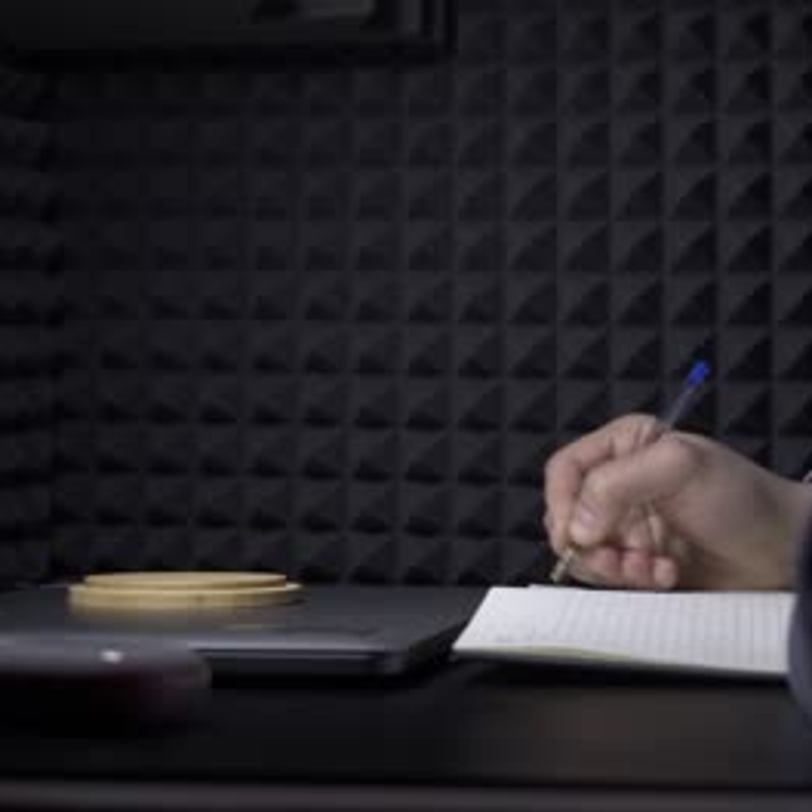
Prompt: What's the depth to the blue pen at (x=653, y=438)?
Response: 42.8in

Prompt: Before I do anything, I need to know how wide the blue pen at (x=653, y=438) is.
Response: 0.3in

Prompt: What is the true length of the blue pen at (x=653, y=438), not its size in pixels?
Response: 5.6in

